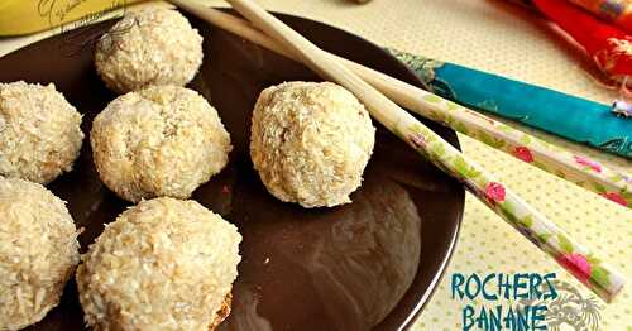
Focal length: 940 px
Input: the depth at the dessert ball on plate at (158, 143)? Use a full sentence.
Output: The z-distance from the camera to the dessert ball on plate at (158, 143) is 0.29 meters.
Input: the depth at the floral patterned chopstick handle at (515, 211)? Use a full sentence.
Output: The z-distance from the camera to the floral patterned chopstick handle at (515, 211) is 0.27 meters.
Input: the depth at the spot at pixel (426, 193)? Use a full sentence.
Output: The z-distance from the camera to the spot at pixel (426, 193) is 0.29 meters.
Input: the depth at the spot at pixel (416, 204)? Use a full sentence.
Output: The z-distance from the camera to the spot at pixel (416, 204) is 0.29 meters.
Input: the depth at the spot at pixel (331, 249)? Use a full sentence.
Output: The z-distance from the camera to the spot at pixel (331, 249) is 0.28 meters.
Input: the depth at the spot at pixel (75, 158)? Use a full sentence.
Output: The z-distance from the camera to the spot at pixel (75, 158) is 0.31 meters.
